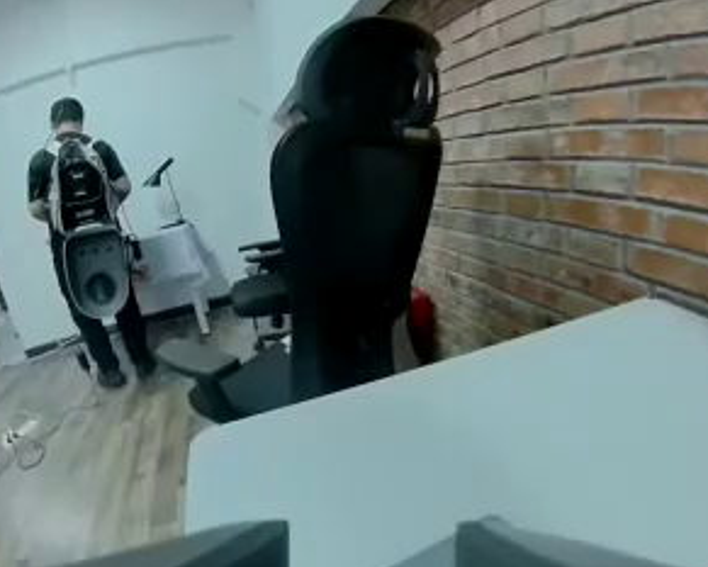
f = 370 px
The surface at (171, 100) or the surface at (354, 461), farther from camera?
surface at (171, 100)

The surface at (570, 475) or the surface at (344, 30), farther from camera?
surface at (344, 30)

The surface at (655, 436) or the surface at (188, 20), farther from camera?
surface at (188, 20)

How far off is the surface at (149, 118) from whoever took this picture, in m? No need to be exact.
2.70

